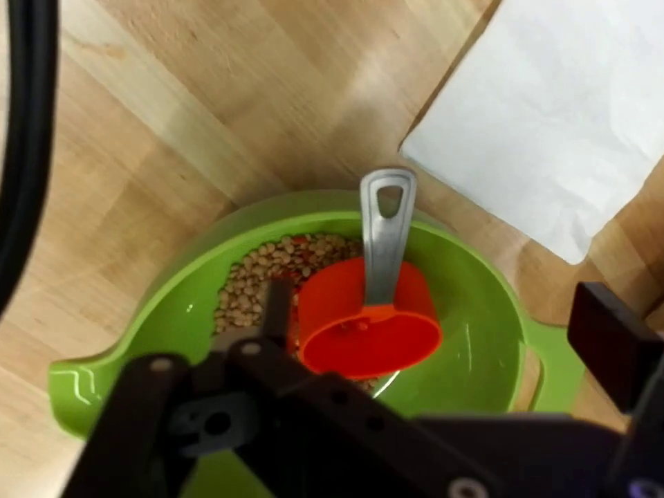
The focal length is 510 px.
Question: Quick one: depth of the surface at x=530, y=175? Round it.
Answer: I'd say 29 cm.

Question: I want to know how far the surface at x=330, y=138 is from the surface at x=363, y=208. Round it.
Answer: My estimate is 10 cm.

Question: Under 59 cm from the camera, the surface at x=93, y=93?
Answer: yes

